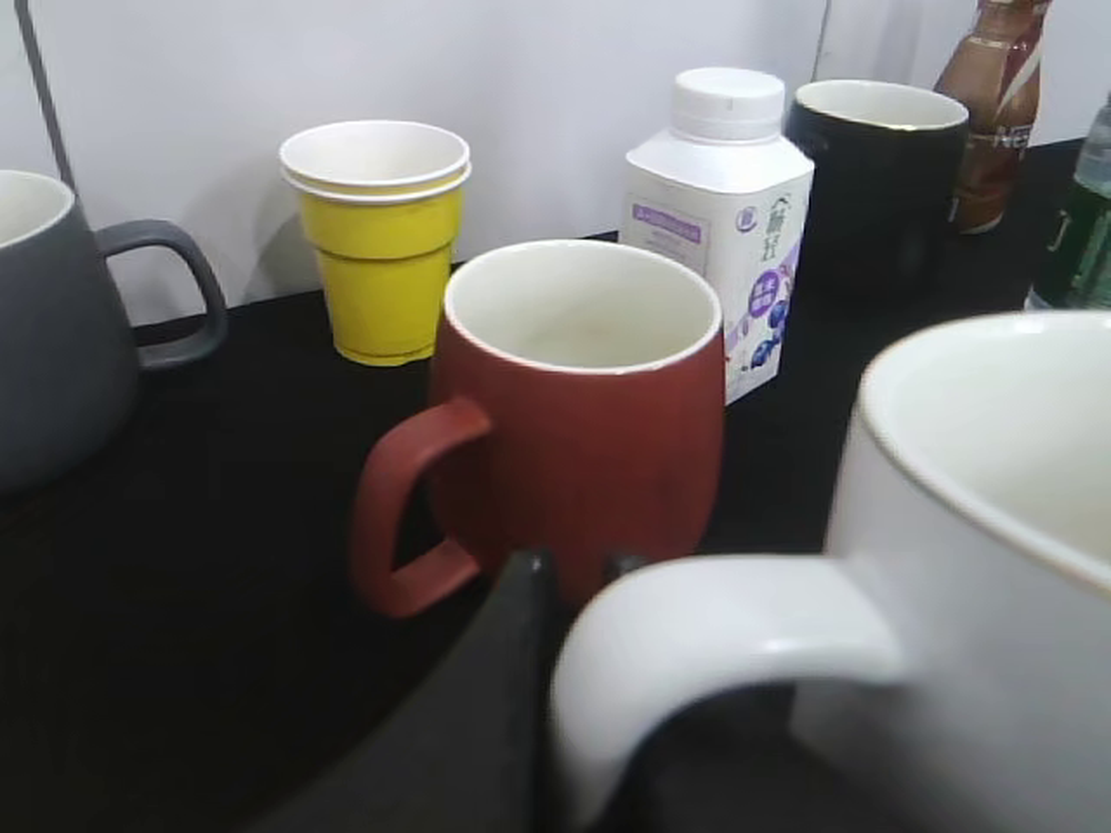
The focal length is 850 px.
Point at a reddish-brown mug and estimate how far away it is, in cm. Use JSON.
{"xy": [582, 419], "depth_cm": 20.8}
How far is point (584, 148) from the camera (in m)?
0.45
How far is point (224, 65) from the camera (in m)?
0.34
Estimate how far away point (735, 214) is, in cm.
29.1
